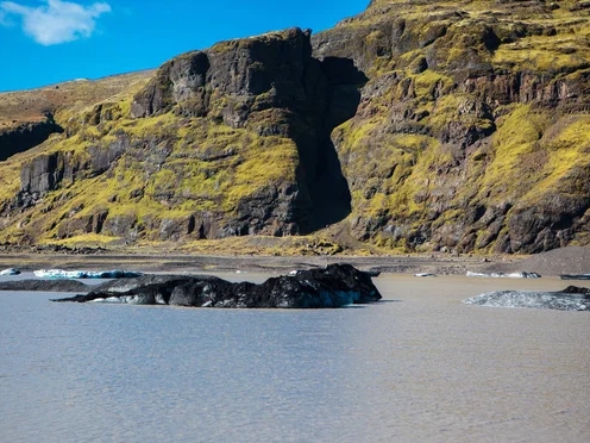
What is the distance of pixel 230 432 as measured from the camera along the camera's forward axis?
12.2 metres

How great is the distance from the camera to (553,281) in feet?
223

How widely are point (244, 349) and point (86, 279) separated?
4480 cm

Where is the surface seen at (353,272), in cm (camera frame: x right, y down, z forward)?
(326, 280, 4337)

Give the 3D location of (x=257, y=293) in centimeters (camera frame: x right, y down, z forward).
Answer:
(-168, 323, 3507)

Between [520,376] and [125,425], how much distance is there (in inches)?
355

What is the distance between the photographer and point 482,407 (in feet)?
46.5

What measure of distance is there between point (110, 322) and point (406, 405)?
15.7 metres

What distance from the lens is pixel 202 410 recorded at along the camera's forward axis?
44.8ft

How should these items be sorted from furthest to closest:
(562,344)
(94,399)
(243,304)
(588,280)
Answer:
(588,280) > (243,304) > (562,344) > (94,399)

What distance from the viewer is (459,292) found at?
50.7 meters

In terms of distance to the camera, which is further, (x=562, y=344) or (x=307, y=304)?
(x=307, y=304)

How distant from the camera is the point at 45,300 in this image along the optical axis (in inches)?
1480

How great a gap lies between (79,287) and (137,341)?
2408cm

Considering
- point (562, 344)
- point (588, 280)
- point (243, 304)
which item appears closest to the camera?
point (562, 344)

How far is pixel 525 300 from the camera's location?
37659 mm

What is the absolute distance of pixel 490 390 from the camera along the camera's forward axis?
15.7 metres

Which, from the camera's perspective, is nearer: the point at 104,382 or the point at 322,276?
the point at 104,382

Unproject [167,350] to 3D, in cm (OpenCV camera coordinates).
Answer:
(-336, 340, 2051)

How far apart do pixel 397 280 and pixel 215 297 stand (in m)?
37.2

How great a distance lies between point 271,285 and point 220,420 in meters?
22.6

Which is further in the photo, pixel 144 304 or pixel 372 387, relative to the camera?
pixel 144 304

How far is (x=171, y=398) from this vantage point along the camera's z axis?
14.5m
